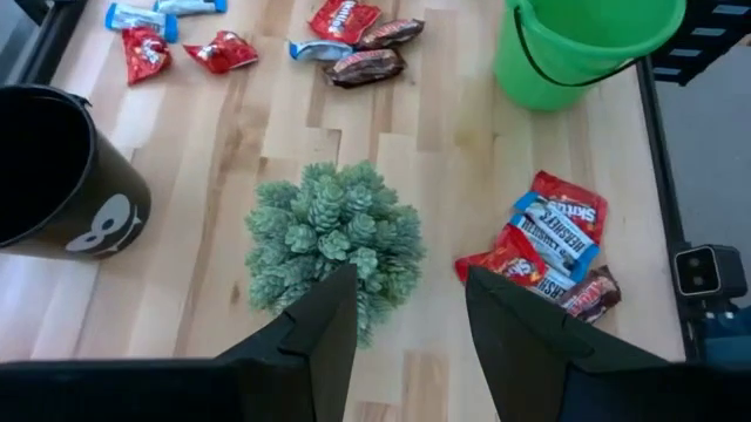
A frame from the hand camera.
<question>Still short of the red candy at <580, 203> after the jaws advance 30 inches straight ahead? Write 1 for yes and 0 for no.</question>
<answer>0</answer>
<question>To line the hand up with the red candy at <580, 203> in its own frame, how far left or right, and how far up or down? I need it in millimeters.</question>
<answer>The in-plane displacement from the gripper axis to the red candy at <580, 203> amounts to 207 millimeters right and 73 millimeters down.</answer>
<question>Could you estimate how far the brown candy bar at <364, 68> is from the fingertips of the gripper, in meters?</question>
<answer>The fingertips are 0.393 meters from the brown candy bar at <364, 68>.</answer>
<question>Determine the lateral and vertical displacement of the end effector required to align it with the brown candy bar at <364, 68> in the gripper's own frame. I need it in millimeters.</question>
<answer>Aligning the claw with the brown candy bar at <364, 68> in gripper coordinates takes 29 millimeters left and 65 millimeters up.</answer>
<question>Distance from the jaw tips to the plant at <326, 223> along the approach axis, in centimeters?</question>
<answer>Still 15.1 centimeters.</answer>
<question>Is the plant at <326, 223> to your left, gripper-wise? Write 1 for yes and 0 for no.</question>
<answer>1</answer>
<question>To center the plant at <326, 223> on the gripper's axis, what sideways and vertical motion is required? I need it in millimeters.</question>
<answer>To center the plant at <326, 223> on the tool axis, the gripper moves 47 millimeters left and 41 millimeters down.</answer>
